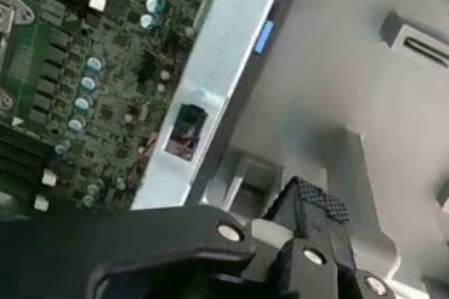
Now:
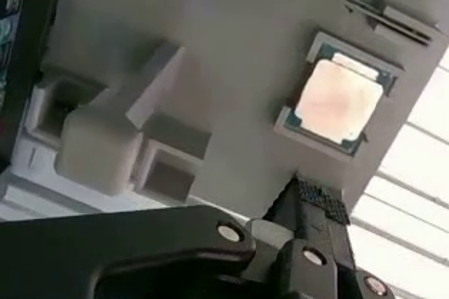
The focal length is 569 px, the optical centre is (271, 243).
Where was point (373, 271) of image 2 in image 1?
out of view
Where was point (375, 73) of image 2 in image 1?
out of view
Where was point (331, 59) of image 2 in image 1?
out of view
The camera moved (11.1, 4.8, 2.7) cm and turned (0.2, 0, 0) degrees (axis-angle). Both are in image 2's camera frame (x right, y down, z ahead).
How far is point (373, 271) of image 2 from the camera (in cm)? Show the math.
In image 1: out of view, so can't triangulate
Depth by eye: about 42.2 cm
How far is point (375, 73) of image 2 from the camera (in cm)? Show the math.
In image 1: out of view, so can't triangulate
Depth by eye: about 32.7 cm
